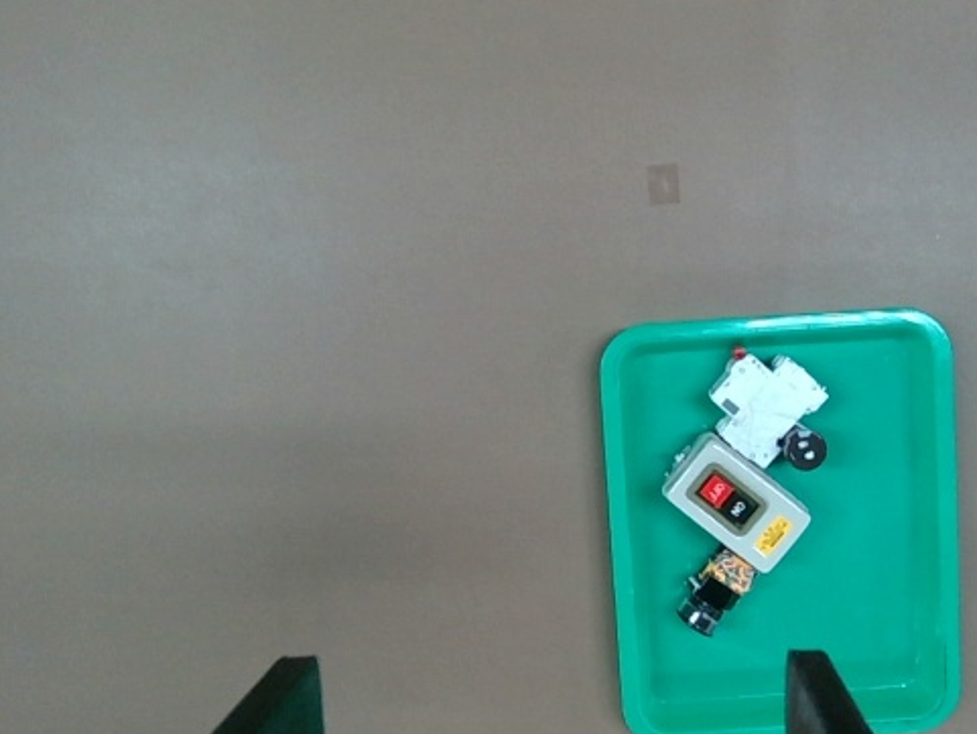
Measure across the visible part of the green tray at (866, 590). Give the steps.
Real size ≈ 26.6 cm
Edges: (611, 538), (956, 519)
Size in the image = √((956 − 611)² + (538 − 519)²) = 346 px
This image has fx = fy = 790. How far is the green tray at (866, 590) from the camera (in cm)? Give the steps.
Distance = focal length × real size ÷ size in the image = 790 × 26.6 ÷ 346 = 60.7 cm
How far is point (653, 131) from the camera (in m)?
0.595
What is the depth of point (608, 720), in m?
0.635
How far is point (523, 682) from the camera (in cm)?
63.2
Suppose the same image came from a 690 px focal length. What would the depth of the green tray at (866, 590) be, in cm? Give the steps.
Distance = focal length × real size ÷ size in the image = 690 × 26.6 ÷ 346 = 53.0 cm
